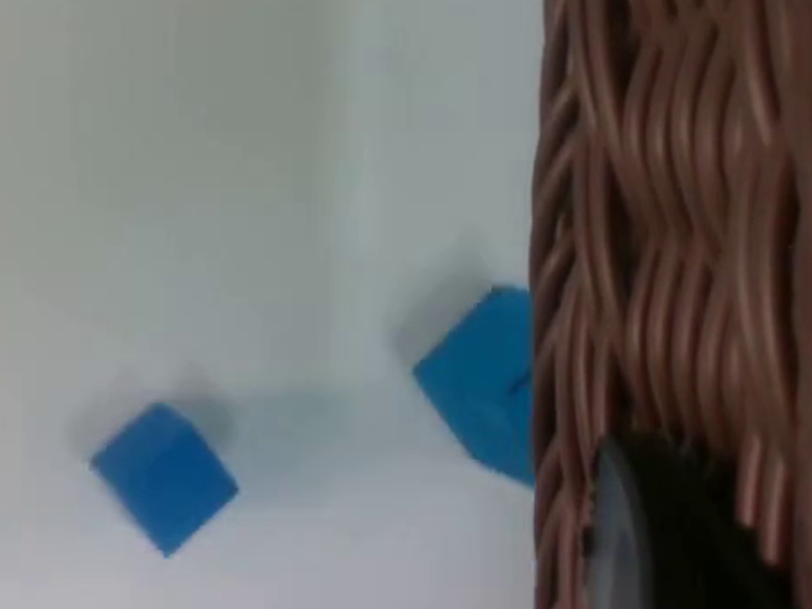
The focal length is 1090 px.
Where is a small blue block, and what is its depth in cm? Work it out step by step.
Pixel: (161, 469)
Edge pixels: (126, 428), (205, 522)
Size in the image = √((205 − 126)² + (522 − 428)²) = 123 px
Actual size ≈ 3.8 cm
Depth = focal length × actual size / size in the image = 1090 × 3.8 / 123 = 33.7 cm
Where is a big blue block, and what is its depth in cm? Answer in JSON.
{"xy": [474, 376], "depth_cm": 38.1}
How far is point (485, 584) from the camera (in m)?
0.416
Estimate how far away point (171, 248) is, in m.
0.350
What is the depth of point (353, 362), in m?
0.384
